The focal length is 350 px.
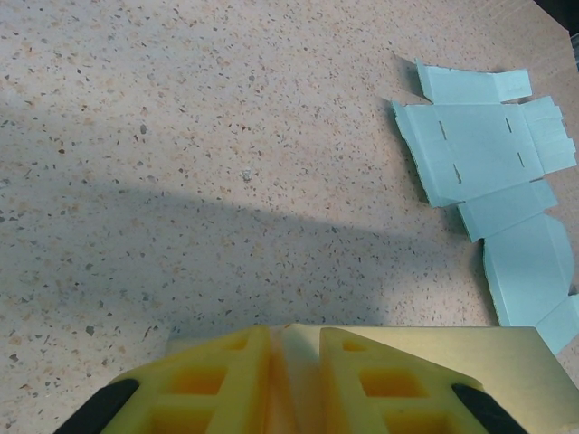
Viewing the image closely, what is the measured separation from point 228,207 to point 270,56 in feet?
0.394

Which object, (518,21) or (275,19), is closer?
(275,19)

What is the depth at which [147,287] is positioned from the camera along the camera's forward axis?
17.5cm

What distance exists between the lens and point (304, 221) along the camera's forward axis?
0.771 ft

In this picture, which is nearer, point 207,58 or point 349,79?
point 207,58

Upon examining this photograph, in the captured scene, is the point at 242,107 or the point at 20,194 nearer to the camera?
the point at 20,194

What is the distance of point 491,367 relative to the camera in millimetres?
129

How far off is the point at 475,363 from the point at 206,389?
10.2cm

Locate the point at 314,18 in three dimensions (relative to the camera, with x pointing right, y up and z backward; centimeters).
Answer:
(2.0, 16.2, -28.6)

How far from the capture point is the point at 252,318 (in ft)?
0.657

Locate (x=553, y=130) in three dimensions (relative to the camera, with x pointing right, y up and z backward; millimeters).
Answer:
(333, 108, -440)

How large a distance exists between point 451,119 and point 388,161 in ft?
0.396

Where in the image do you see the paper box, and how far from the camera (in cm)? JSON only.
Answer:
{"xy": [488, 149], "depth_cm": 38.8}

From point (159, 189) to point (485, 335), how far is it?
16.8 cm

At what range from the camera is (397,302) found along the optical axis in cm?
26.3

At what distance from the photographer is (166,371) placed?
0.220 ft

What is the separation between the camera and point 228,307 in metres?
0.194

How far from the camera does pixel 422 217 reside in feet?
0.990
